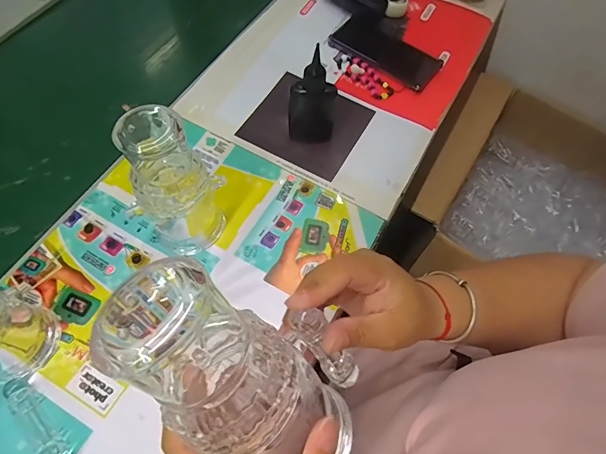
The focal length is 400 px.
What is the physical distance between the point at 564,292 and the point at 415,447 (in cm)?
18.9

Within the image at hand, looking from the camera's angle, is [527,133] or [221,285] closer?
[221,285]

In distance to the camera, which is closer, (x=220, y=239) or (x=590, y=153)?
(x=220, y=239)

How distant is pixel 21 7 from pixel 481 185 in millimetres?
875

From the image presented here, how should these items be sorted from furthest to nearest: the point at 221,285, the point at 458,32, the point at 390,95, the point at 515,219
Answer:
the point at 515,219
the point at 458,32
the point at 390,95
the point at 221,285

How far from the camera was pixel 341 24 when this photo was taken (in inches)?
24.93

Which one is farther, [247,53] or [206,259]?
[247,53]

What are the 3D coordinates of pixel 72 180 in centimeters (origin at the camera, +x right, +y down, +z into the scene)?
(-29.1, -5.8, 50.4)

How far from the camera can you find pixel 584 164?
78.3 cm

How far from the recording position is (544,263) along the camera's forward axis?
0.376 metres

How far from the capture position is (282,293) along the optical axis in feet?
1.441

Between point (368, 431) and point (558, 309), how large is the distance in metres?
0.214

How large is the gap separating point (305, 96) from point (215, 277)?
0.232m

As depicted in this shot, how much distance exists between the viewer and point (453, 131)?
65.8 cm

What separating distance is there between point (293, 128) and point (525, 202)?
20.37 inches

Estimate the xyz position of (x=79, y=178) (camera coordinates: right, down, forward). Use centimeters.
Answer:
(-28.3, -6.2, 50.7)

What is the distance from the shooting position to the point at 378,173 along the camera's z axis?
524 millimetres

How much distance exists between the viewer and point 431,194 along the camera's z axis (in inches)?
25.23

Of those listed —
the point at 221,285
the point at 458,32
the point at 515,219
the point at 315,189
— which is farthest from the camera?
the point at 515,219

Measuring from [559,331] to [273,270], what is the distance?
279 millimetres

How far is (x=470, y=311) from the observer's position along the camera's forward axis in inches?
13.10

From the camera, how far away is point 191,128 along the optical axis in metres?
0.529

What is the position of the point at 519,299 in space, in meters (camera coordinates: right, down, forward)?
(0.190, 0.064, 0.351)
